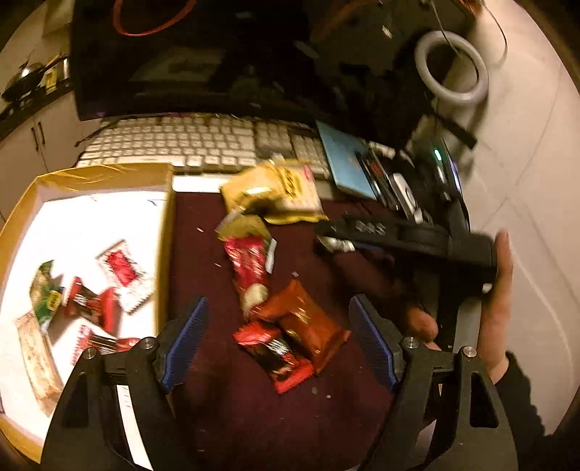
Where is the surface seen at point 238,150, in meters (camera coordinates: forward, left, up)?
(0.307, 0.060, 0.129)

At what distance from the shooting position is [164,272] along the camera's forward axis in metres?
0.161

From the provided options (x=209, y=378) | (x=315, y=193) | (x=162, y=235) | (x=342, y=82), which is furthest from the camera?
(x=342, y=82)

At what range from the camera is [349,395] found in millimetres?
146

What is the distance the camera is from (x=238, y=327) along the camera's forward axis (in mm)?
171

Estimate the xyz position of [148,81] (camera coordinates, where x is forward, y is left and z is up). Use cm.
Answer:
(25.5, 21.8, 26.0)

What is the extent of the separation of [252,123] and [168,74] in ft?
0.576

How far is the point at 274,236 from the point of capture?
0.812 feet

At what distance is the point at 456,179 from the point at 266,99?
1.082 feet

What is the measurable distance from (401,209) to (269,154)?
0.232 m

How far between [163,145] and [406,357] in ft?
1.140

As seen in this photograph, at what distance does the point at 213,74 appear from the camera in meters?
0.279

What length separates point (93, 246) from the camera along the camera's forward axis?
0.174m

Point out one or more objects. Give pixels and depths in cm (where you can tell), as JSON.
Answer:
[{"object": "long red packet", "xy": [248, 265], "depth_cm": 18.7}, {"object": "red-and-black packet", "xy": [277, 353], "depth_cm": 14.9}, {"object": "white-and-red packet", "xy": [125, 274], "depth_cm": 15.7}, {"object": "keyboard", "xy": [189, 141], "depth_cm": 29.0}, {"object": "pale long wrapper", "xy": [38, 357]}, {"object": "gold-walled box", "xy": [165, 232], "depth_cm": 18.0}]

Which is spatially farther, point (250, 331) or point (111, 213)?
point (111, 213)

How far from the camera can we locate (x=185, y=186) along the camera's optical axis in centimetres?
26.6

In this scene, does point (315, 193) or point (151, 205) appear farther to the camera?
point (315, 193)

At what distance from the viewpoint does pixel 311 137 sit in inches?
14.79
